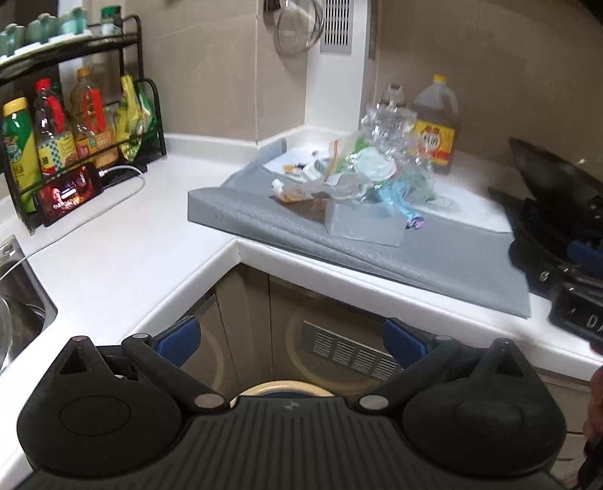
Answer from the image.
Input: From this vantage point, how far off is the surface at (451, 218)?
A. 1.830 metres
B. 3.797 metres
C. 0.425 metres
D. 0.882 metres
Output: C
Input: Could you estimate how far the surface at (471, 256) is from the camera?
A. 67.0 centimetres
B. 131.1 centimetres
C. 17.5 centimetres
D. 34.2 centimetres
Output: D
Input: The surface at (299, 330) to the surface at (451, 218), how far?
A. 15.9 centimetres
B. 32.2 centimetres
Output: B
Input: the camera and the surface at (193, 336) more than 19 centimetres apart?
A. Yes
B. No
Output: B
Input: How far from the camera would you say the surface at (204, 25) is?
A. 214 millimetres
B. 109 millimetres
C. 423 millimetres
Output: C
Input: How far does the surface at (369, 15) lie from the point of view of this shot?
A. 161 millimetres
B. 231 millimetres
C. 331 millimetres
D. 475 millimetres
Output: D
